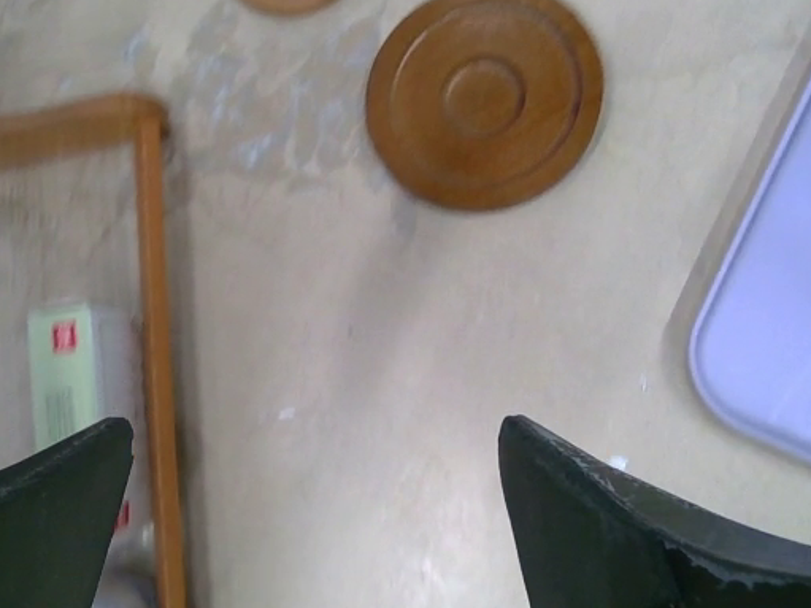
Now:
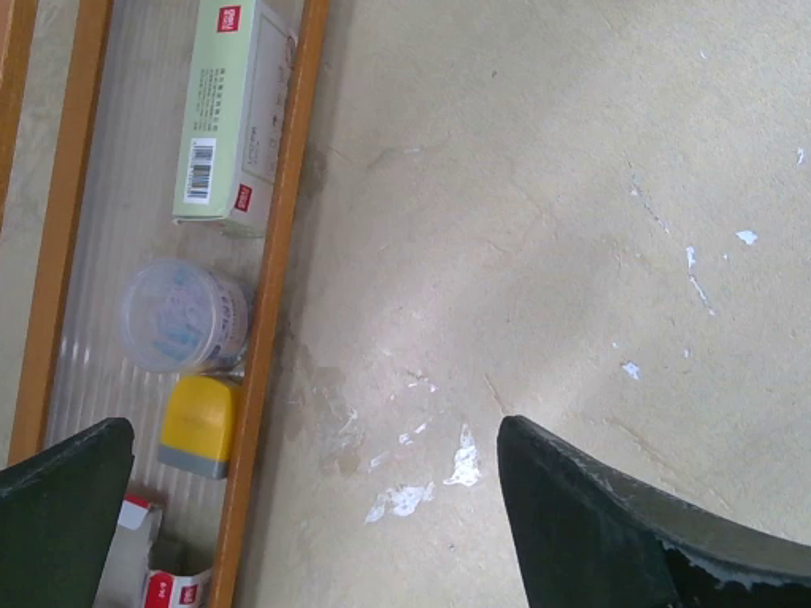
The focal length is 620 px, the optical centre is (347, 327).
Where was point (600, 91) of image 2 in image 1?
[455, 338]
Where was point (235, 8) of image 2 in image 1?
[70, 325]
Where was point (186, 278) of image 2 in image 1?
out of view
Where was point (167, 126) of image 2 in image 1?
[14, 411]
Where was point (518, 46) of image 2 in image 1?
[367, 301]
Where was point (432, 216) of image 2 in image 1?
[322, 480]
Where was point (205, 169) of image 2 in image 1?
hidden
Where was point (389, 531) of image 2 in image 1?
out of view
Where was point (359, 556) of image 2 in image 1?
out of view
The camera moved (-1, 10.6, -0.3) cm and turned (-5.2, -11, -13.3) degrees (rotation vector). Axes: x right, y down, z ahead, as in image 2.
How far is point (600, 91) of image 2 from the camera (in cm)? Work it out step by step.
Match in image 1: (455, 338)
Lens distortion: small
Without the rotation = (455, 338) rotated by (5.2, 11, 13.3) degrees = (583, 321)
Shift in y = 321 - 91 = 230 px
Pixels from centre = 321 - 327 = -6 px
Depth = (focal length * move down - pixels from centre * move ahead) / shift = (620 * 10.6 - (-6) * (-0.3)) / 230 = (6572 - 1.8) / 230 = 6570.2 / 230 = 28.6 cm
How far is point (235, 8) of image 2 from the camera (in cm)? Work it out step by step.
Match in image 1: (70, 325)
Lens distortion: small
Without the rotation = (70, 325) rotated by (5.2, 11, 13.3) degrees = (214, 224)
Shift in y = 224 - 8 = 216 px
Pixels from centre = 224 - 327 = -103 px
Depth = (focal length * move down - pixels from centre * move ahead) / shift = (620 * 10.6 - (-103) * (-0.3)) / 216 = (6572 - 30.9) / 216 = 6541.1 / 216 = 30.3 cm
